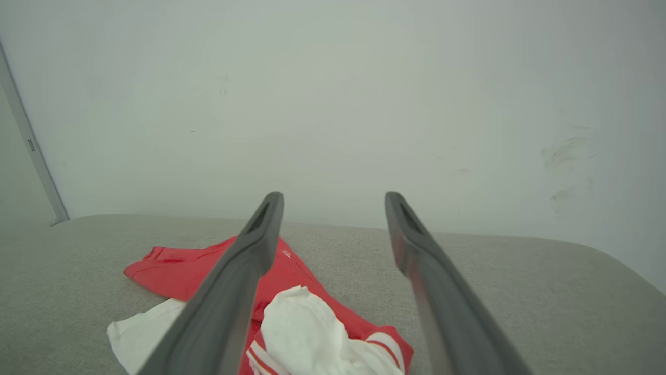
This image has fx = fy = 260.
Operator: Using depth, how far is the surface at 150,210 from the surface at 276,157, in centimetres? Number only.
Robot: 46.6
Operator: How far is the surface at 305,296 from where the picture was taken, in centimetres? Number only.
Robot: 22.4
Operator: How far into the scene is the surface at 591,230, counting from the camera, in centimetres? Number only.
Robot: 54.1
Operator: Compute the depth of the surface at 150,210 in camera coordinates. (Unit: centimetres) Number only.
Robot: 77.1
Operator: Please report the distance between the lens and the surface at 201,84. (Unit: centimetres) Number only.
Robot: 61.0
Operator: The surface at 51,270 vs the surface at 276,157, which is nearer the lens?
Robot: surface at 51,270
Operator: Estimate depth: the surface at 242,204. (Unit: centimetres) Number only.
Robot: 69.9
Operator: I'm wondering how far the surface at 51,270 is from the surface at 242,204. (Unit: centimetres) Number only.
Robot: 38.8
